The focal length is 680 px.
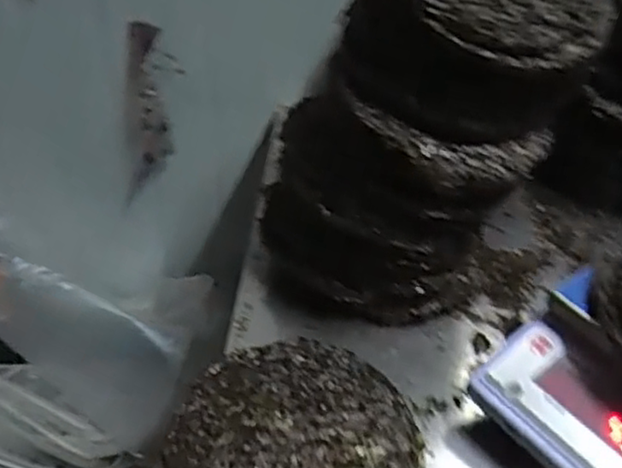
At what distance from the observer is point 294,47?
3.315ft

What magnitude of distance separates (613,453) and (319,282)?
313 mm

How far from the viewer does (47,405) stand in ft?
3.426

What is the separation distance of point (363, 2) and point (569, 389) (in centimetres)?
37.1

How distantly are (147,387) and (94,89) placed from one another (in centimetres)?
45.1

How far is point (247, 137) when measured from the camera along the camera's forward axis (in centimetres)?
111.3

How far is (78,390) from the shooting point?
0.931 meters

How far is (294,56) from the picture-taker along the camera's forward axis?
1.015 m

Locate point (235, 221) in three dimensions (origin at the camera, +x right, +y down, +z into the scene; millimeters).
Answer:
(-123, -20, 1153)

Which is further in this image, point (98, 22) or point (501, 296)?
point (98, 22)

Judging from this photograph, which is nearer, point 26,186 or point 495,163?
point 495,163

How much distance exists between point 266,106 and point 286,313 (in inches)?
17.23

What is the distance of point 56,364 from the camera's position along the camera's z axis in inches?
35.95

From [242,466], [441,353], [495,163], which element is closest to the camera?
[242,466]

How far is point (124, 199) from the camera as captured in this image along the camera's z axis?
3.728ft

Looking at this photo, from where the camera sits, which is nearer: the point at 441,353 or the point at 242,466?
the point at 242,466

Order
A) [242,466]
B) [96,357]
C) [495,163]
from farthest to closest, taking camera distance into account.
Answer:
[96,357], [495,163], [242,466]

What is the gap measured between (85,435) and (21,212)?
14.22 inches

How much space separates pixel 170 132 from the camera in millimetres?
1114

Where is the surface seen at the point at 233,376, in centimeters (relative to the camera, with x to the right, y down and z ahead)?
(-6.9, 12.9, 61.4)

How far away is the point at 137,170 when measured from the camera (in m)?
1.123

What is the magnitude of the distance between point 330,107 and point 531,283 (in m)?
0.308

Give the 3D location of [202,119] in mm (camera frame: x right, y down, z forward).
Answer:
(-168, -177, 1104)
